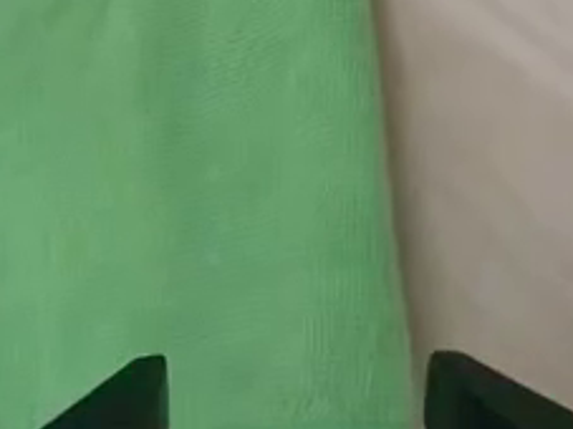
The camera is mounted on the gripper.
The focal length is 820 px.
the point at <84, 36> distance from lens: 26.6 centimetres
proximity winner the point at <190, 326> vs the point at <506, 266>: The point at <506, 266>
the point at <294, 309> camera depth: 22.1 centimetres
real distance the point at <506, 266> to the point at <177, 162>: 10.0 centimetres
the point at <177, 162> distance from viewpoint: 24.4 centimetres
